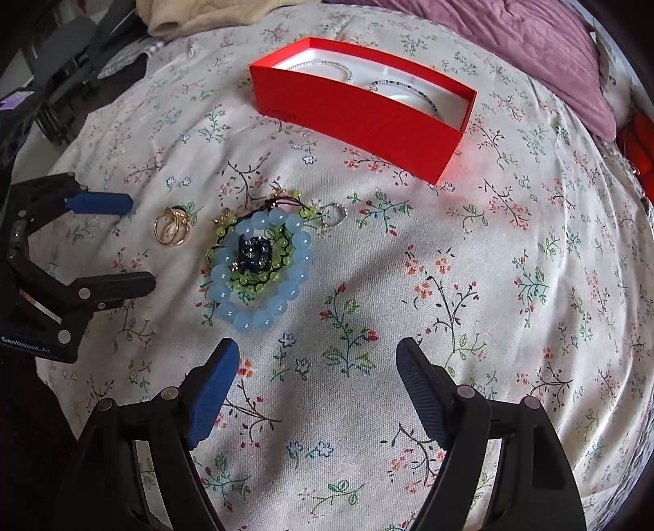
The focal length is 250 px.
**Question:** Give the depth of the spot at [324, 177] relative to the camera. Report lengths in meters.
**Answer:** About 0.170m from the camera.

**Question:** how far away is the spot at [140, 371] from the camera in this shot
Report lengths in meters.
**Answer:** The depth is 0.118m.

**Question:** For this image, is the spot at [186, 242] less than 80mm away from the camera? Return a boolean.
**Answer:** False

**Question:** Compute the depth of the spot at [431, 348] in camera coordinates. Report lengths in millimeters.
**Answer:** I'd say 129mm.

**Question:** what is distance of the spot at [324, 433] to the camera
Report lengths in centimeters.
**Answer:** Roughly 11.1cm from the viewpoint.

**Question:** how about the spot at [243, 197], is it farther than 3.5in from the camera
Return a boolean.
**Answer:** True

